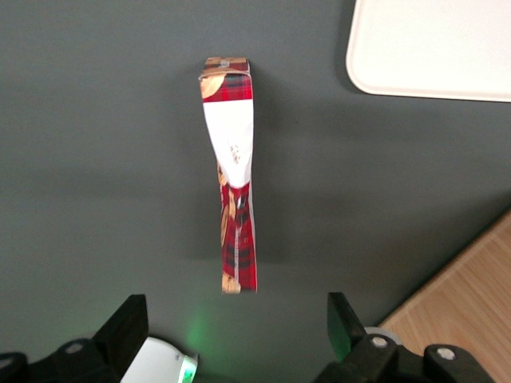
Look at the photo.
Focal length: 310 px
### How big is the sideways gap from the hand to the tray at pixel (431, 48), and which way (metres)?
0.182 metres to the right

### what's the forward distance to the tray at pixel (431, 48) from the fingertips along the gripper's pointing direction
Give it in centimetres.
16.4 centimetres

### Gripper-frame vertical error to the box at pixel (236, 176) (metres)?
0.050 metres up

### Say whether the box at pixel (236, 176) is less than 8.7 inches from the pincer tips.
yes

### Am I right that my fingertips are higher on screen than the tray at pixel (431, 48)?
no

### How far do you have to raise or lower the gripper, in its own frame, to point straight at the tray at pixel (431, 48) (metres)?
0.171 metres up

